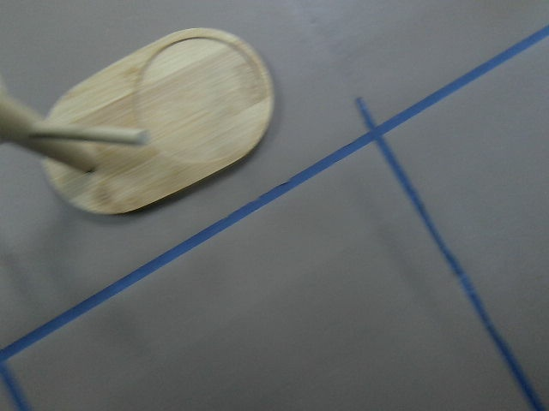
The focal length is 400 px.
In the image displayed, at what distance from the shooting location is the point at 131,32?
15.33 inches

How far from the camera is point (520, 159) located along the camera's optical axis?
0.402 metres

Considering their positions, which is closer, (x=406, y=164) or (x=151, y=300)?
(x=151, y=300)

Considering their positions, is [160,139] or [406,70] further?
[406,70]

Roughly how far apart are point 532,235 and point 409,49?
224 mm

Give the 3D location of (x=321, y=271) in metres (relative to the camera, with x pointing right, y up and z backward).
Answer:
(0.044, -0.060, -0.380)

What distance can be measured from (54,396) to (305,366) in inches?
8.96

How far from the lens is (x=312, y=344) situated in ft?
1.225

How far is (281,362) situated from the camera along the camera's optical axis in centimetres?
37.1

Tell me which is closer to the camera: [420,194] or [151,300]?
[151,300]

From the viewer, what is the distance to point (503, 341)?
382mm

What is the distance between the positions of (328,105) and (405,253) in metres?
0.163

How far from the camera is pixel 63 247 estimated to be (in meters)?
0.367

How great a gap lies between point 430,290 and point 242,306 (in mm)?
180

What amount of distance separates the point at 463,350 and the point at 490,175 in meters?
0.173

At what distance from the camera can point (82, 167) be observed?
34.9 cm

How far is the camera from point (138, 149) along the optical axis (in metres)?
0.371

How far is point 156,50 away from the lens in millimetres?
382

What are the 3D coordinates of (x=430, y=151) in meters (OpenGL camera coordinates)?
(0.154, 0.056, -0.397)

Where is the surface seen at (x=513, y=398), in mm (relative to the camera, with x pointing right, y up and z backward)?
(227, -182, -377)
